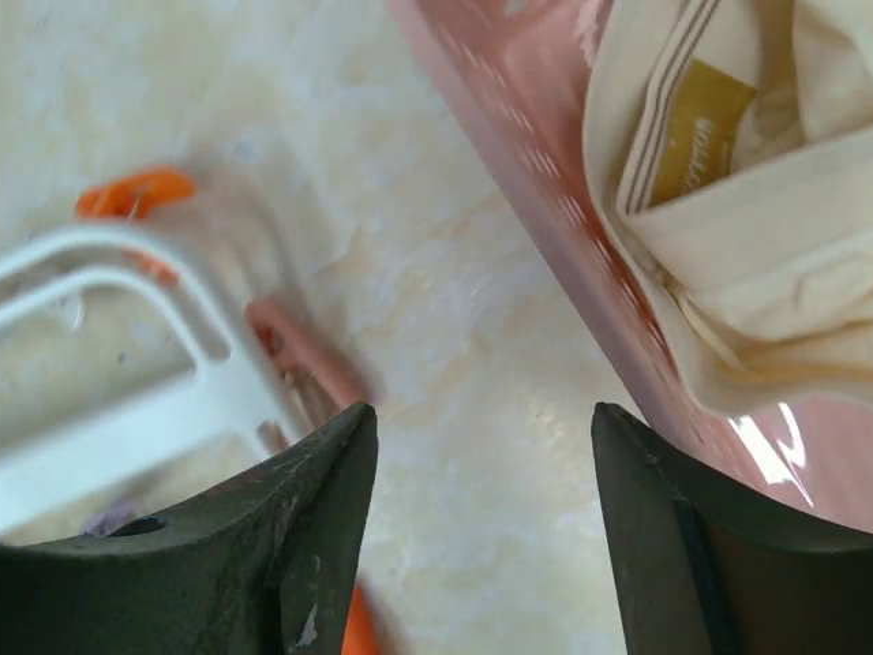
Prompt: The pink basket seen at x=819, y=450 gets reached by a sideways scan starting at the image centre if the scan goes which way, right or left?
A: right B: left
Response: A

Prompt: After mirroring the image left-to-right, is the pink basket seen at x=819, y=450 on the left or right side?
A: right B: left
Response: B

Prompt: A hand reaching in from which edge of the photo is more likely to knock the orange clip seen at x=119, y=201, left or right?
A: left B: right
Response: A

Prompt: Starting at the middle of the photo, does the path to the beige garment seen at x=862, y=265 head away from or towards the left border?
A: away from B: towards
Response: A

